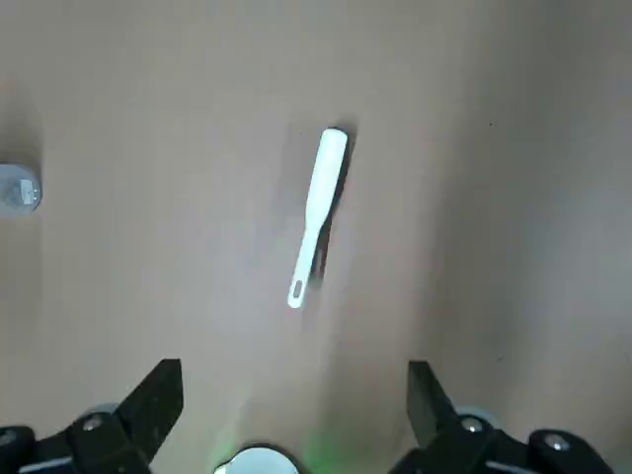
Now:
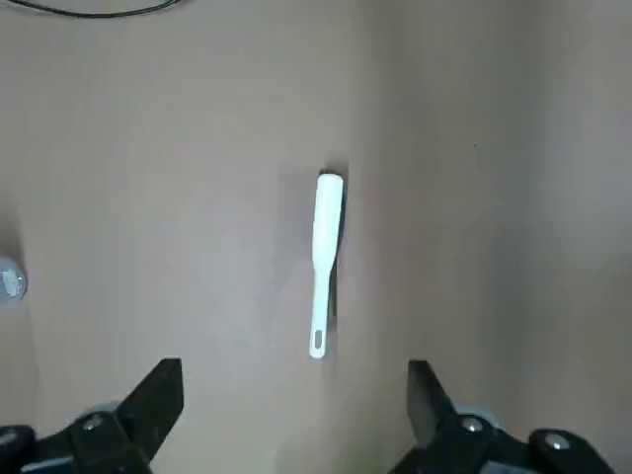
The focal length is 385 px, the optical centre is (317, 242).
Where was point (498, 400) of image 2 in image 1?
[471, 385]
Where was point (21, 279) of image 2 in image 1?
[36, 191]
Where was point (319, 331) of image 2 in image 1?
[300, 281]
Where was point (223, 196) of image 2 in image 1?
[231, 138]
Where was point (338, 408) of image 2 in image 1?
[311, 364]
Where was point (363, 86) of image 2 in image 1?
[384, 46]
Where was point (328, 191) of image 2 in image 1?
[330, 145]
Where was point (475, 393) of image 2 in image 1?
[449, 374]
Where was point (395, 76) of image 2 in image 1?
[418, 40]
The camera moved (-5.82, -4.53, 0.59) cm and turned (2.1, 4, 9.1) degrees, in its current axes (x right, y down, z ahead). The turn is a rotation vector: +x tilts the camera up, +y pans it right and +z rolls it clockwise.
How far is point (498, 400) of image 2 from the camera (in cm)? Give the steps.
Same point in image 1: (471, 385)
Lens distortion: small
Without the rotation = (471, 385) rotated by (-2.1, -4, -9.1) degrees = (464, 373)
Parallax in x = 464 - 498 = -34 px
Pixels from centre = 464 - 317 = 147 px
Depth = (focal length * move right - pixels from centre * move ahead) / parallax = (385 * (-5.82) - 147 * 0.59) / (-34) = (-2240.7 - 86.73) / (-34) = -2327.43 / (-34) = 68.5 cm
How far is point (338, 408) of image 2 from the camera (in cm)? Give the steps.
Same point in image 1: (311, 364)
Lens distortion: small
Without the rotation = (311, 364) rotated by (-2.1, -4, -9.1) degrees = (305, 381)
Parallax in x = 305 - 338 = -33 px
Pixels from centre = 305 - 317 = -12 px
Depth = (focal length * move right - pixels from centre * move ahead) / parallax = (385 * (-5.82) - (-12) * 0.59) / (-33) = (-2240.7 - (-7.08)) / (-33) = -2233.62 / (-33) = 67.7 cm
